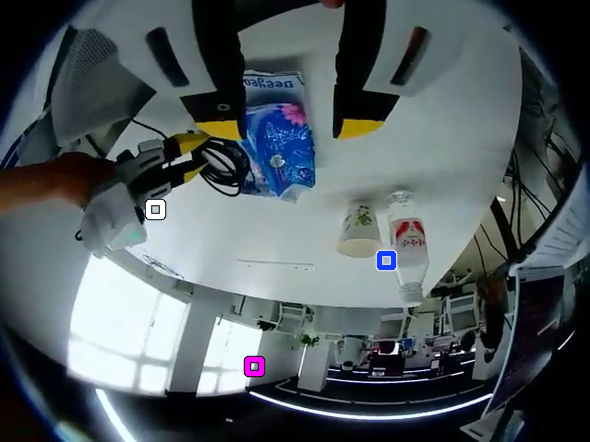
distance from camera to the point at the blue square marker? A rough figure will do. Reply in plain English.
The camera is 0.47 meters from the point at the blue square marker.
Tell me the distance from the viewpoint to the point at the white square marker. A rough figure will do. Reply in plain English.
It's 0.51 meters away.
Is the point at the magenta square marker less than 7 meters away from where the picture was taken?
yes
